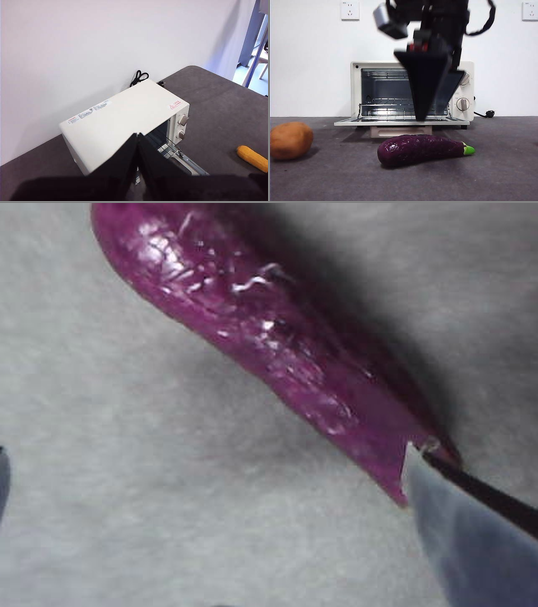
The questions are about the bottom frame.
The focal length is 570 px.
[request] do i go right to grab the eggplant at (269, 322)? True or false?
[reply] true
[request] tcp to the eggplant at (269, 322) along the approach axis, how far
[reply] around 49 millimeters
